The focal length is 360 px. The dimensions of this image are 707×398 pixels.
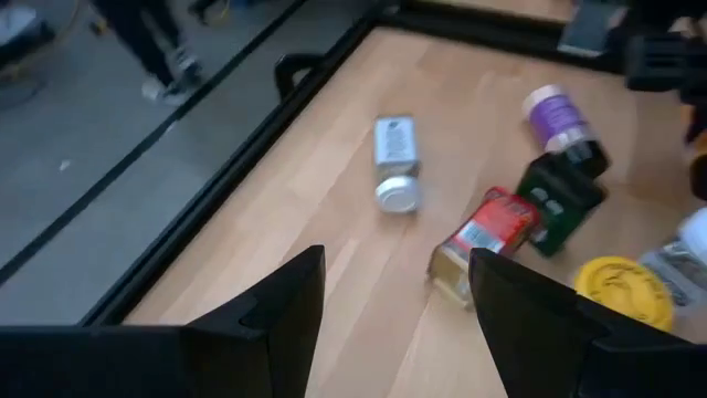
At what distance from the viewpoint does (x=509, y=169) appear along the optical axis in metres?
0.393

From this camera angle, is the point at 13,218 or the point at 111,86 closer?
the point at 13,218

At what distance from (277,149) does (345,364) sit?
0.858 feet

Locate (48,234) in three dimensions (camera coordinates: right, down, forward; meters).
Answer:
(-1.288, 0.134, 1.476)

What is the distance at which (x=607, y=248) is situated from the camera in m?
0.332

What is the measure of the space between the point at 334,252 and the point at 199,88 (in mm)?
1948

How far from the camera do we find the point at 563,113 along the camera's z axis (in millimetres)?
376

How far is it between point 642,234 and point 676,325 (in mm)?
85

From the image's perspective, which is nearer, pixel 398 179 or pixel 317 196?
pixel 398 179

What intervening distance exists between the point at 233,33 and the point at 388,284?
7.865 feet

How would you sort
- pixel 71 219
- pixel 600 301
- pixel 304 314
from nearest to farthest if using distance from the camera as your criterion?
pixel 304 314 → pixel 600 301 → pixel 71 219

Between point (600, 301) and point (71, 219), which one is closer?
point (600, 301)

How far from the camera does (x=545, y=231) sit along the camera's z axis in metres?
0.314

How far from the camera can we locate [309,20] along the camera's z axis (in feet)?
7.519

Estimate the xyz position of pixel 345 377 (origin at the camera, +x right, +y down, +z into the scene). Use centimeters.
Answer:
(-0.9, 14.0, 28.5)

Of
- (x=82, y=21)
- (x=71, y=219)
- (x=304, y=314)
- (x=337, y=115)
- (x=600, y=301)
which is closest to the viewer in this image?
(x=304, y=314)

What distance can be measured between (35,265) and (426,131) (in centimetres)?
168.7

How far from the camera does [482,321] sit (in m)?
0.096

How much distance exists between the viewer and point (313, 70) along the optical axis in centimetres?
49.5

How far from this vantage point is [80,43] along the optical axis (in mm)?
2370

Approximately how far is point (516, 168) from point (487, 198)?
125 millimetres

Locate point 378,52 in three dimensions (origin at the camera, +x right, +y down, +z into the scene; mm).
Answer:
(33, -228, 542)

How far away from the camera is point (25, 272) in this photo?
1.380m
